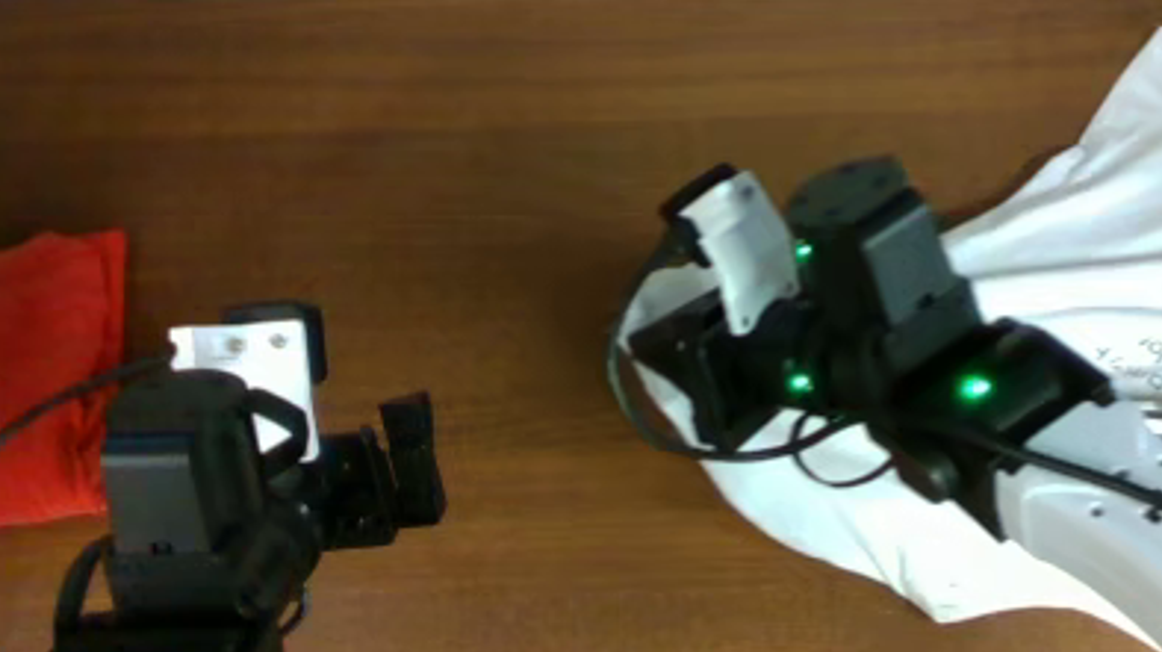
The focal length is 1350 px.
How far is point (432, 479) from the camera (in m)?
0.69
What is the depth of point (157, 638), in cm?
52.4
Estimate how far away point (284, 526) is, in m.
0.62
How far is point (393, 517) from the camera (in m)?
0.69
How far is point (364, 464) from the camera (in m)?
0.66
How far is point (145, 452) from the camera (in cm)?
52.6
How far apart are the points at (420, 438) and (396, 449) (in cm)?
1.3
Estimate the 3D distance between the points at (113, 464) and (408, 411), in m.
0.17
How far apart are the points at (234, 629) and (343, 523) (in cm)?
15.2
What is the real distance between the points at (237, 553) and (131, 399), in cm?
8.1
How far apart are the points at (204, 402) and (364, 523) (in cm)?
14.2
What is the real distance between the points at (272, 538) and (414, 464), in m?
0.09
